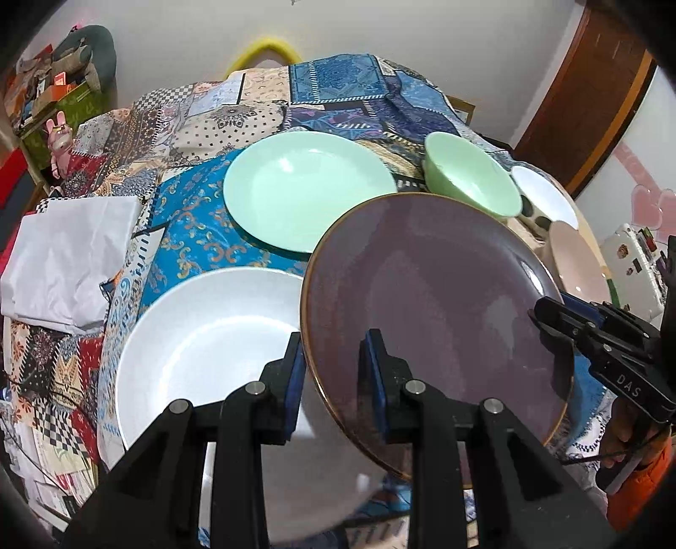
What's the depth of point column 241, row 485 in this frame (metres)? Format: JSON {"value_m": 0.041}
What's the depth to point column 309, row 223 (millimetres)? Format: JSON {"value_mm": 241}
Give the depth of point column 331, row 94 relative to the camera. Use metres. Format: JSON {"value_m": 0.560}
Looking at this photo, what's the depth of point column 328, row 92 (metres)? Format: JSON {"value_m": 0.561}
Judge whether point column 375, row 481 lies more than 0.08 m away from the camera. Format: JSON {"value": true}
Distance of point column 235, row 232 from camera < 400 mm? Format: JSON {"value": true}
